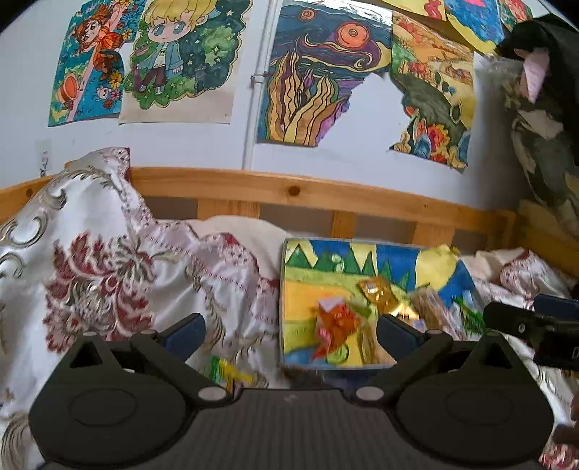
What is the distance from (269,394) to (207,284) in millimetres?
321

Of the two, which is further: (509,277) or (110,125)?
(110,125)

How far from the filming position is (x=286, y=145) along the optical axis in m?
0.51

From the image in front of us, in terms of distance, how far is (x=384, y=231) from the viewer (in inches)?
21.12

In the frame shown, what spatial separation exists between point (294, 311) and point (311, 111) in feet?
1.26

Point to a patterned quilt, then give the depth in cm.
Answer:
[108,267], 26.7 cm

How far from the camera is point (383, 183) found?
0.56 meters

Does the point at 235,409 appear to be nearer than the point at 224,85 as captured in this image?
Yes

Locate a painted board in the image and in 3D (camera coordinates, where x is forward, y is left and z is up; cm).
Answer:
(304, 285), at (42.6, -2.0, -5.4)

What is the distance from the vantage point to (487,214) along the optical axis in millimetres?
541

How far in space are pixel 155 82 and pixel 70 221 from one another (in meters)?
0.35

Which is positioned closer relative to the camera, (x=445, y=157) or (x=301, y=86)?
(x=301, y=86)

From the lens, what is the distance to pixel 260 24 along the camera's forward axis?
40.4 centimetres

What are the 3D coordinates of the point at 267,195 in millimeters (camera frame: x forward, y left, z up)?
(477, 42, 101)

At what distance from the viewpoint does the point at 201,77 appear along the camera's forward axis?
434 millimetres

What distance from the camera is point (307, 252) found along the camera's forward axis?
0.48m

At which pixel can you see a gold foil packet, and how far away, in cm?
(380, 293), 41.3 cm

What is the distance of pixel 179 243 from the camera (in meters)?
0.36

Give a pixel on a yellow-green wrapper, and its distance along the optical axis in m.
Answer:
(227, 372), 0.265 m

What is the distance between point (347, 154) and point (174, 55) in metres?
0.43

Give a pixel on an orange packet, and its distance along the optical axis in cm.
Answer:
(334, 321), 34.3 cm

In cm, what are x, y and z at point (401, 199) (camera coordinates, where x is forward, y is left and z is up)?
(50.3, -22.1, 10.4)

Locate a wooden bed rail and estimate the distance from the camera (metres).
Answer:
(325, 195), 0.488 metres
